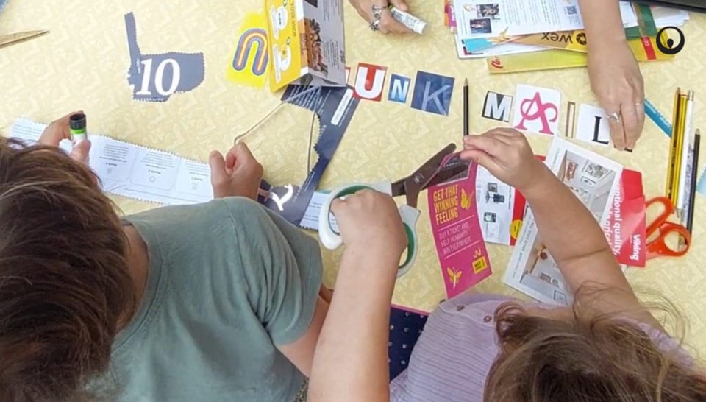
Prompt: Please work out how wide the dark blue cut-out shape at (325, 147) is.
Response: Approx. 0.3 feet

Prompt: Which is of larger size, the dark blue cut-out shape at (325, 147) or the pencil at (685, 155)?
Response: The dark blue cut-out shape

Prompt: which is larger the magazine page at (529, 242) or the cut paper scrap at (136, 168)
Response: The cut paper scrap

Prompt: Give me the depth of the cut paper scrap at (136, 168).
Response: Approx. 4.4 feet

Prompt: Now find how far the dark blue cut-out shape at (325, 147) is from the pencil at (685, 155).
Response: Approx. 1.6 feet

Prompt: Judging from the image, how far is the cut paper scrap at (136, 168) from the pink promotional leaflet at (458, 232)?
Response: Approx. 1.5 feet

